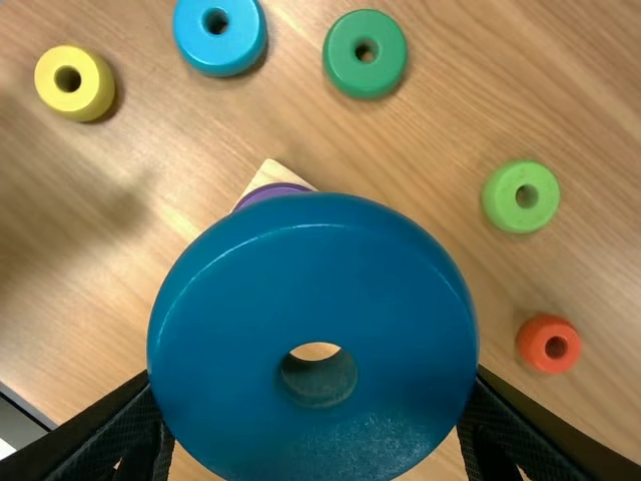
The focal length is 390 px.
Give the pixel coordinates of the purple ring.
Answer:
(269, 191)

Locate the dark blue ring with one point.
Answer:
[229, 302]

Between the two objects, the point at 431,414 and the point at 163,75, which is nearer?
the point at 431,414

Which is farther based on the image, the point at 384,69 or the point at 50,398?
the point at 50,398

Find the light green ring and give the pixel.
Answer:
[508, 207]

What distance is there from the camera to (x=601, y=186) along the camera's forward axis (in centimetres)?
29.4

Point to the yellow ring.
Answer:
[95,98]

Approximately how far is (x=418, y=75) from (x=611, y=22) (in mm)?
148

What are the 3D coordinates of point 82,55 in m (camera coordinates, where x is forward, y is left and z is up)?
(0.255, 0.153, 0.124)

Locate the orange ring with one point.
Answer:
[532, 346]

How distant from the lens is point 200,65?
0.26 meters

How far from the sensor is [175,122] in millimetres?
280

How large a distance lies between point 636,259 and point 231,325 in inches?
13.79

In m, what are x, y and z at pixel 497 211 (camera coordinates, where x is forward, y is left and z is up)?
(0.275, -0.130, 0.022)

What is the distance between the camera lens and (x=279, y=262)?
0.07 meters

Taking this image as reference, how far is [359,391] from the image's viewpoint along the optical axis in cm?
7.9

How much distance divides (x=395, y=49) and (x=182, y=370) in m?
0.26

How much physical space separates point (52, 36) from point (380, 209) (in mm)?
313

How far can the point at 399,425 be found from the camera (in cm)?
8.2

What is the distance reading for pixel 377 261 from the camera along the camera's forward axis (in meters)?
0.07

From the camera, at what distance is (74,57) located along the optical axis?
25.4 centimetres

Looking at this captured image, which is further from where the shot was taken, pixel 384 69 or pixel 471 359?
pixel 384 69
